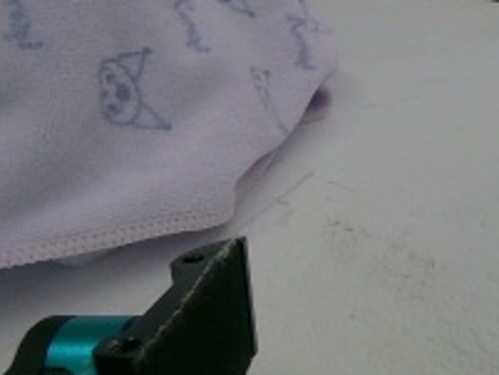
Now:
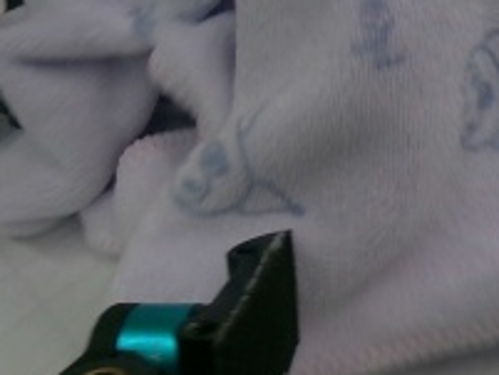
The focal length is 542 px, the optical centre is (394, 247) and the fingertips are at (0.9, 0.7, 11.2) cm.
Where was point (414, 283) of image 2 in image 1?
[73, 202]
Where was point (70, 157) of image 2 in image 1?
out of view
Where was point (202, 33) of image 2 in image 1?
out of view
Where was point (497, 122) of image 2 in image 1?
[135, 110]
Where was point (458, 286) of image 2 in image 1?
[105, 205]
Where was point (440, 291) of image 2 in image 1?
[92, 208]
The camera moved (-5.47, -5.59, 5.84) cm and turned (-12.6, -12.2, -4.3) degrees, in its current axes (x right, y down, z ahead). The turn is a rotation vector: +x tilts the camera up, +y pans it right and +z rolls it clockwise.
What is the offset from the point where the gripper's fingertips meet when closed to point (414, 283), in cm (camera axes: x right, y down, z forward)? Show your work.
Match in image 1: (73, 202)
Lens distortion: small
Without the rotation = (73, 202) rotated by (12.6, 12.2, 4.3) degrees = (211, 69)
Shift in y = 69 - 283 = -214 px
Pixels from centre = 69 - 247 = -178 px
Depth = (focal length * move down - pixels from centre * move ahead) / shift = (542 * (-5.59) - (-178) * 5.84) / (-214) = (-3029.78 - (-1039.52)) / (-214) = -1990.26 / (-214) = 9.3 cm
Right of the camera = (x - centre x) * depth / focal length = (414 - 394) * 9.3 / 542 = 0.3 cm
Down from the camera = (y - centre y) * depth / focal length = (283 - 247) * 9.3 / 542 = 0.6 cm
Offset = (right, down, depth) - fingertips = (0.3, 0.6, 9.3) - (0.9, 0.7, 11.2) = (-0.6, -0.1, -1.9) cm
If I closed now, would that point be between the fingertips? yes
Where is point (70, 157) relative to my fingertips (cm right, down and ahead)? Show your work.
Match in image 1: out of view, so can't triangulate
Estimated depth ~ 15.1 cm
Right of the camera = (x - centre x) * depth / focal length = (70 - 394) * 15.1 / 542 = -9.0 cm
Down from the camera = (y - centre y) * depth / focal length = (157 - 247) * 15.1 / 542 = -2.5 cm
Offset = (right, down, depth) - fingertips = (-9.0, -2.5, 15.1) - (0.9, 0.7, 11.2) = (-9.9, -3.2, 3.9) cm
If I closed now, would that point be between the fingertips? no
